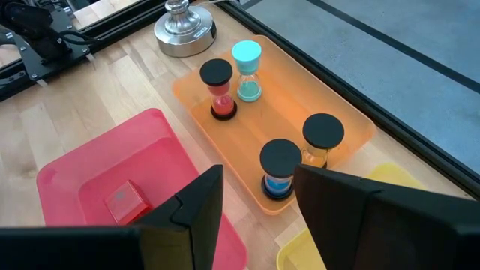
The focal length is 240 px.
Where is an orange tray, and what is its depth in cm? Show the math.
Position in the image: (345, 112)
Edge pixels: (218, 153), (316, 77)
Span in the image = √((316 − 218)² + (153 − 77)²) = 124 px
Actual span ≈ 20.4 cm
Depth = focal length × actual span / span in the image = 240 × 20.4 / 124 = 39.5 cm
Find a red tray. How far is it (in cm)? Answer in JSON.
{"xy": [89, 172], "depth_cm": 37.8}
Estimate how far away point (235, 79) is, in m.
0.47
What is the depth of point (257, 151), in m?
0.39
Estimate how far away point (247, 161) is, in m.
0.38
